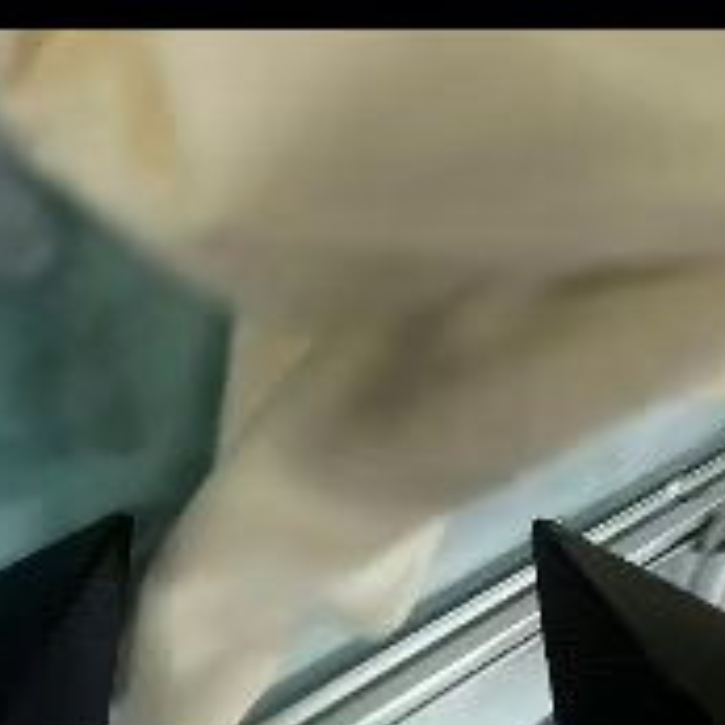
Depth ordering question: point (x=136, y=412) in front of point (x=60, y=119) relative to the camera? No.
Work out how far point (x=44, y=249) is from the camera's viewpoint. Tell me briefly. 14.8cm.
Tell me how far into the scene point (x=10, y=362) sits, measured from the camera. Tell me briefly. 15.5cm or so.
